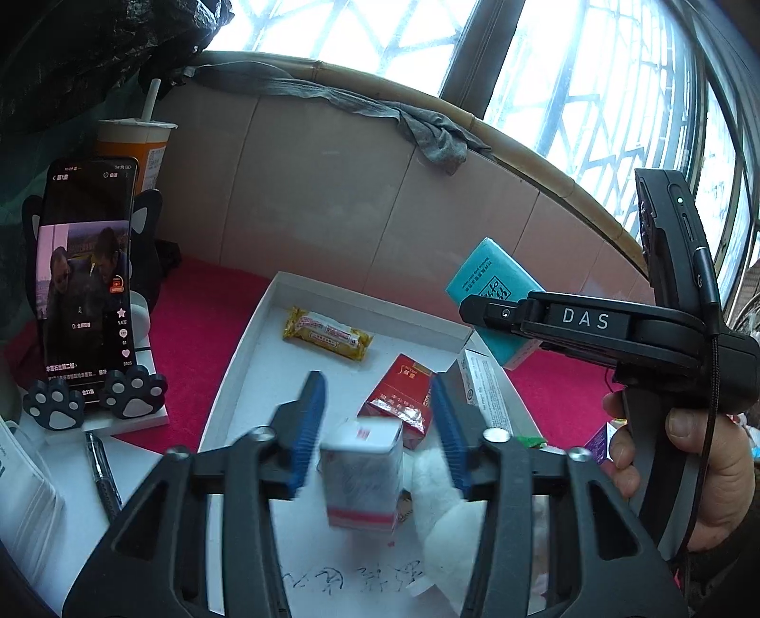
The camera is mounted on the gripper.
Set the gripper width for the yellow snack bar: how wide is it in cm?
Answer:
For the yellow snack bar, the width is 2.8 centimetres.
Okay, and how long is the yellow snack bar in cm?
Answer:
The longest measurement of the yellow snack bar is around 8.3 centimetres.
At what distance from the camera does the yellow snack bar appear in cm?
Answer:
The distance from the camera to the yellow snack bar comes out to 27.4 centimetres.
